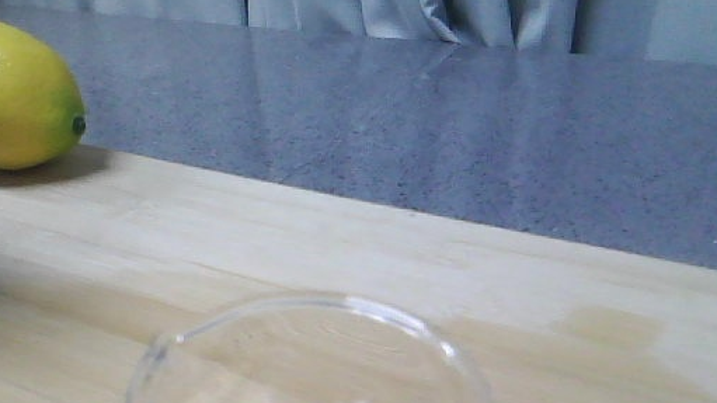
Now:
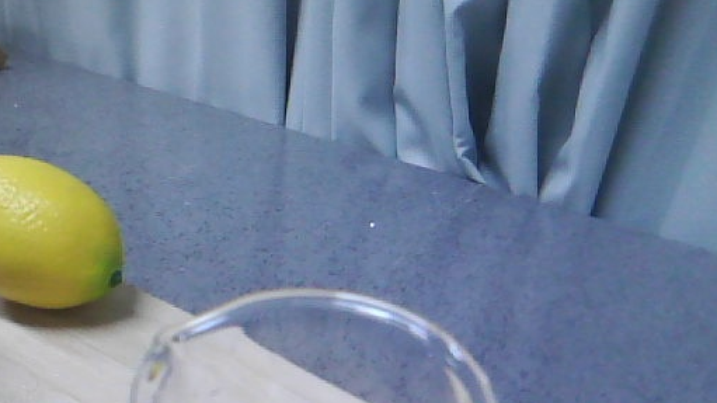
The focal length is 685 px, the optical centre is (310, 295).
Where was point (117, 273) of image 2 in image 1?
[79, 118]
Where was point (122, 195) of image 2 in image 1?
[88, 96]
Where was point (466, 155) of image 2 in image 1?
[435, 14]
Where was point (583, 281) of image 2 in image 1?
[568, 101]
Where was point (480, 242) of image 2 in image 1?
[459, 85]
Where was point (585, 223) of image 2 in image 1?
[566, 59]
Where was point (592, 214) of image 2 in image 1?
[573, 50]
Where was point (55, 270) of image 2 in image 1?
[13, 113]
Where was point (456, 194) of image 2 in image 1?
[431, 55]
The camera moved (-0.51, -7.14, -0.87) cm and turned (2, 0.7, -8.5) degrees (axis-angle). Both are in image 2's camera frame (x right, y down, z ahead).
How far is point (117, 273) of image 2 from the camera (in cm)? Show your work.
Match in image 1: (79, 118)
Lens distortion: small
Corrected for the turn = (79, 118) rotated by (-2, -0.7, 8.5) degrees = (99, 110)
Shift in y = 110 - 273 = -163 px
Pixels from centre = 110 - 295 = -185 px
Depth = (focal length * move down - pixels from centre * move ahead) / shift = (685 * (-7.14) - (-185) * (-0.87)) / (-163) = (-4890.9 - 160.95) / (-163) = -5051.85 / (-163) = 31.0 cm
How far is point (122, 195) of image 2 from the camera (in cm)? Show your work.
Match in image 1: (88, 96)
Lens distortion: small
Corrected for the turn = (88, 96) rotated by (-2, -0.7, 8.5) degrees = (111, 90)
Shift in y = 90 - 195 = -105 px
Pixels from centre = 90 - 295 = -205 px
Depth = (focal length * move down - pixels from centre * move ahead) / shift = (685 * (-7.14) - (-205) * (-0.87)) / (-105) = (-4890.9 - 178.35) / (-105) = -5069.25 / (-105) = 48.3 cm
